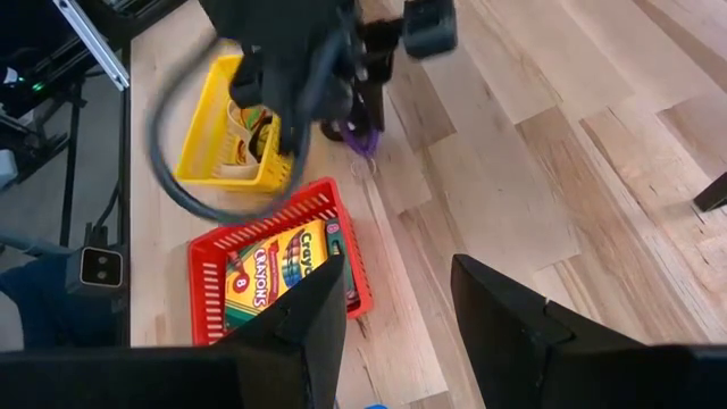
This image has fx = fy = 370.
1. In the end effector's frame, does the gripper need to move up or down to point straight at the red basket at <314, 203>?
Down.
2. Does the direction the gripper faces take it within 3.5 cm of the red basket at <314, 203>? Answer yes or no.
No.
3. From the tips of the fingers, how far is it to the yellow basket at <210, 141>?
36.3 cm.
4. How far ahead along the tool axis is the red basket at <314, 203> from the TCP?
20.1 cm.
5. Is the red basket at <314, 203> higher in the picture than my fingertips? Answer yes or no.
Yes.
